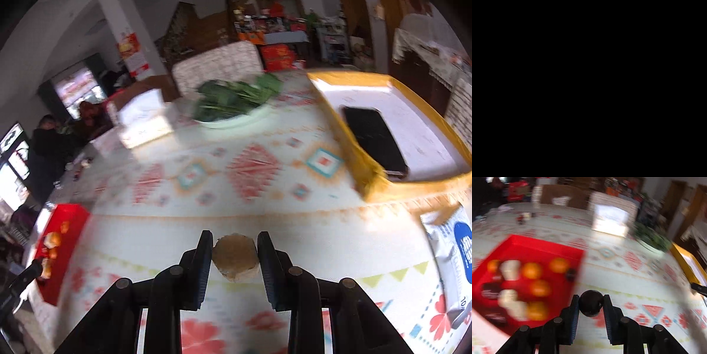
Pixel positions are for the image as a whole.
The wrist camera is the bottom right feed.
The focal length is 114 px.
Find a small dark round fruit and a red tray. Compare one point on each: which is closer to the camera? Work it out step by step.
Small dark round fruit: at (591, 303), depth ≈ 11.0 cm
Red tray: at (547, 247), depth ≈ 28.0 cm
Depths: 11.0 < 28.0
Closer to the camera: small dark round fruit
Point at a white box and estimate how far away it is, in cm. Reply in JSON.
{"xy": [610, 221], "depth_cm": 42.6}
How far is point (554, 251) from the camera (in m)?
0.286
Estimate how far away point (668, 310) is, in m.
0.237
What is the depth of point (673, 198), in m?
2.431
